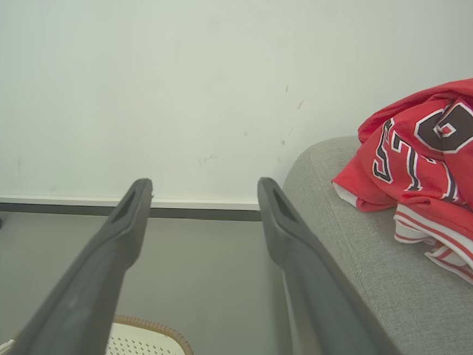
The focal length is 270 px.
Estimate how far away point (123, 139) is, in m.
0.69
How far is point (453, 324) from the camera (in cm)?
19.2
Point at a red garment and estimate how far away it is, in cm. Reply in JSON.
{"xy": [457, 159], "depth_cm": 21.2}
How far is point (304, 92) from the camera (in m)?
0.57
